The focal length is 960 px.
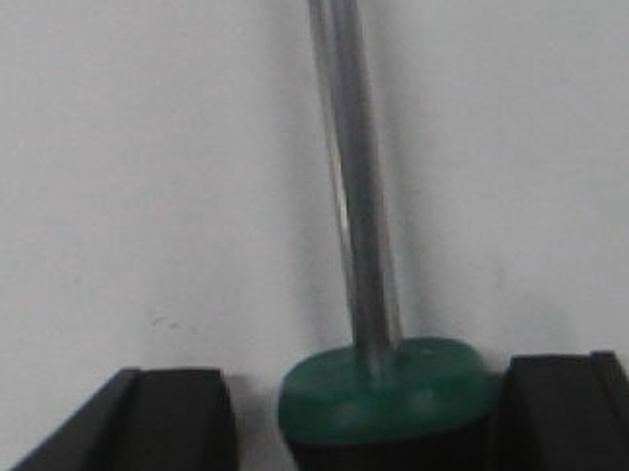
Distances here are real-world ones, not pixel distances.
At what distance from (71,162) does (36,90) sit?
11 mm

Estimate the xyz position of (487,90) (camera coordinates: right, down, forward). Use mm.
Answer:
(23, -20, 128)

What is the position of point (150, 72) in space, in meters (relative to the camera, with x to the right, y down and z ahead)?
(-0.022, -0.022, 0.131)

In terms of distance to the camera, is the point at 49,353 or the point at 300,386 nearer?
the point at 300,386

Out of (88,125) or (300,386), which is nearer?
(300,386)

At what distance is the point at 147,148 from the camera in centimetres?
13.2

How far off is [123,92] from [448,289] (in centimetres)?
5.2

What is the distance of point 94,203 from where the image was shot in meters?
0.13

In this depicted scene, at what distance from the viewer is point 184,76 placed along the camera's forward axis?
13.1 centimetres

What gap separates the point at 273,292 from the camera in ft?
0.44

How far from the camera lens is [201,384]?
0.11 meters

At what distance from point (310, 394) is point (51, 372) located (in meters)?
0.05

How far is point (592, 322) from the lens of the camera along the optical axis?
13.1 centimetres

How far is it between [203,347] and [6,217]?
3.3 cm

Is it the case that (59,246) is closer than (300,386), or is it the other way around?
(300,386)

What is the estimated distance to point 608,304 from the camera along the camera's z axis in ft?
0.43

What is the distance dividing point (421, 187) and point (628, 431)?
0.153 ft

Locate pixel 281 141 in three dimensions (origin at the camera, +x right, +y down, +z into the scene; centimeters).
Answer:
(-0.4, -1.3, 13.0)

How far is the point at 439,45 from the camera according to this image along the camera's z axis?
0.13 meters

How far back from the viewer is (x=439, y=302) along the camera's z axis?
132 millimetres
